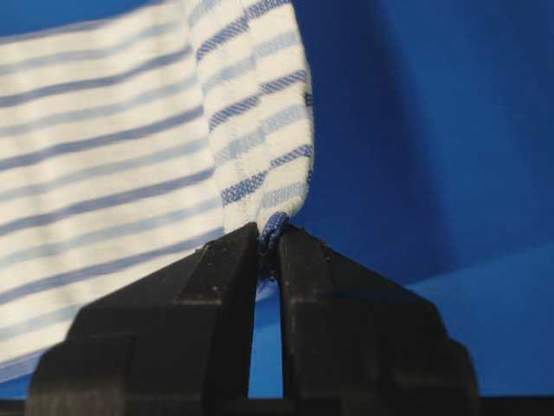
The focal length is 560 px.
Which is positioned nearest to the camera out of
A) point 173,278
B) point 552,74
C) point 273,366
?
point 173,278

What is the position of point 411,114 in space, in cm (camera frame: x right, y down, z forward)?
(6.5, -4.7, 26.3)

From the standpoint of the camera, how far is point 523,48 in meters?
0.277

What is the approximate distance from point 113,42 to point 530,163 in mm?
201

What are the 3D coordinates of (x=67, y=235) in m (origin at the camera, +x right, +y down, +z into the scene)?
(-0.086, 0.008, 0.236)

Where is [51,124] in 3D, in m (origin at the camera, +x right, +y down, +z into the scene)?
(-0.097, -0.040, 0.247)

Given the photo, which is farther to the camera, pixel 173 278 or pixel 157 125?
pixel 157 125

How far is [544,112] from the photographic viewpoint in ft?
0.884

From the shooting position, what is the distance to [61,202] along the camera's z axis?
0.238m

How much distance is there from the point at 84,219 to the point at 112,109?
51 mm

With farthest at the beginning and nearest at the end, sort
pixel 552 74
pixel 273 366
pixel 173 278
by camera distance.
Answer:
pixel 552 74
pixel 273 366
pixel 173 278

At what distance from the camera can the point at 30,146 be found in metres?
0.243

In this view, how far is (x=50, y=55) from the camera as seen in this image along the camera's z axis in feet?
0.837

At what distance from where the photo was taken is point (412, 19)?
0.276m

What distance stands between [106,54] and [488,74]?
182 millimetres

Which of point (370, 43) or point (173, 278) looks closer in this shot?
point (173, 278)

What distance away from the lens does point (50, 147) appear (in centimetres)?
24.4

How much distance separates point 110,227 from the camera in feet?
0.780

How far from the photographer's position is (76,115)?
24.9 cm

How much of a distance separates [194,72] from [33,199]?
9.0 centimetres

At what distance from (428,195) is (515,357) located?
0.078m

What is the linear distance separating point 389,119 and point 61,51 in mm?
154
